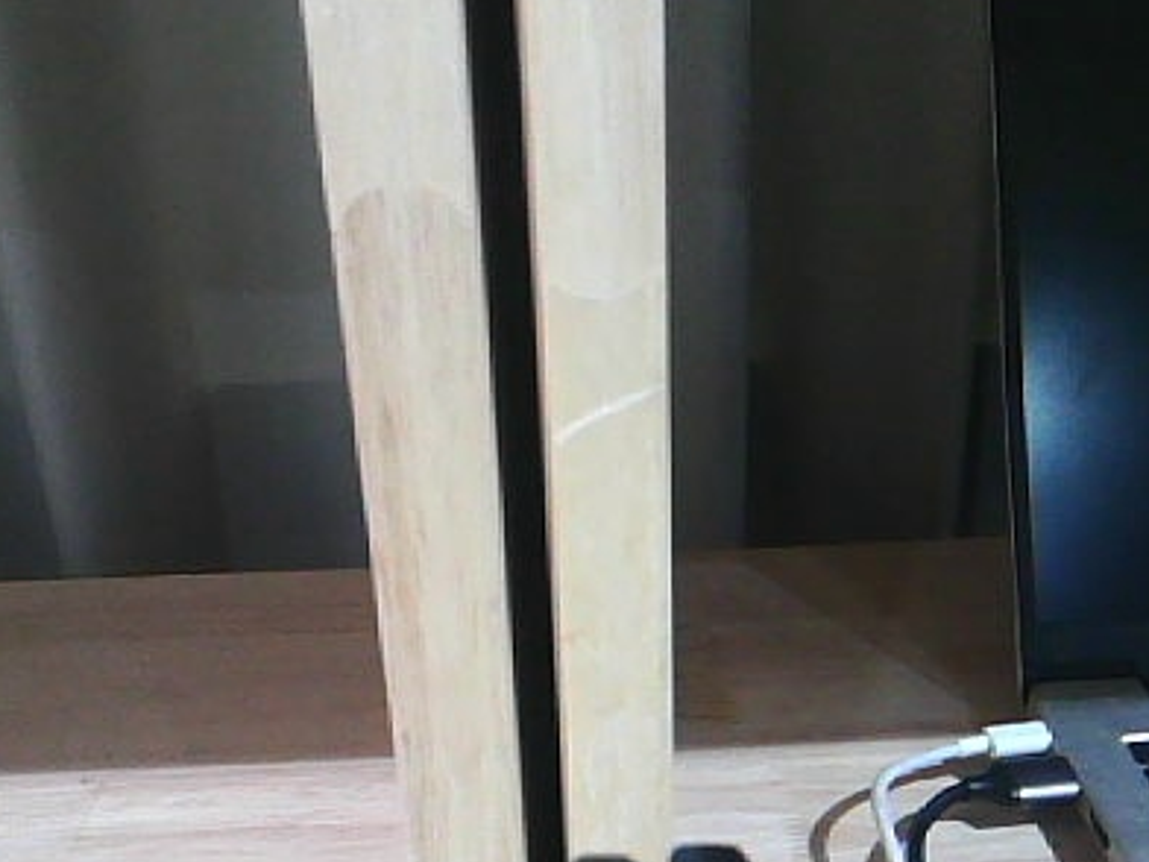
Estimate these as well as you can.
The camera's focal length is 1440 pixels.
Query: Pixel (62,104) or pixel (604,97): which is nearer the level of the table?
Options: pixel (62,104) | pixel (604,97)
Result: pixel (62,104)
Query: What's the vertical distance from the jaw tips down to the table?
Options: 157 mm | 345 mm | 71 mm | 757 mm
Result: 157 mm
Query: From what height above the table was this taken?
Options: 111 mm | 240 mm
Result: 240 mm
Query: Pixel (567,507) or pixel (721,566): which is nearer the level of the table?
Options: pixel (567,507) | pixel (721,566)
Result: pixel (721,566)
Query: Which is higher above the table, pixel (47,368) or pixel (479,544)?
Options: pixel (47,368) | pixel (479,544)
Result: pixel (479,544)
